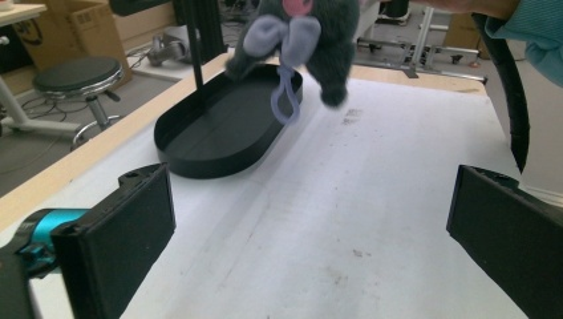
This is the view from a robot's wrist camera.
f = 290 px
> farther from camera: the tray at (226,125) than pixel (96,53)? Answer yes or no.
No
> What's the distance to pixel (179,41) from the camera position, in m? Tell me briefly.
The z-distance from the camera to pixel (179,41) is 2.175 m.
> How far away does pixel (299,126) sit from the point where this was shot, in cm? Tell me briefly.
The camera is separated from pixel (299,126) by 42.6 cm.
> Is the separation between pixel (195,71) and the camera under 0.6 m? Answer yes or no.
Yes
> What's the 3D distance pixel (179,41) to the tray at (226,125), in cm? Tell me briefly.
The Euclidean distance from pixel (179,41) to the tray at (226,125) measures 205.2 cm.
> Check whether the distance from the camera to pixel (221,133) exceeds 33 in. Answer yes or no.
No
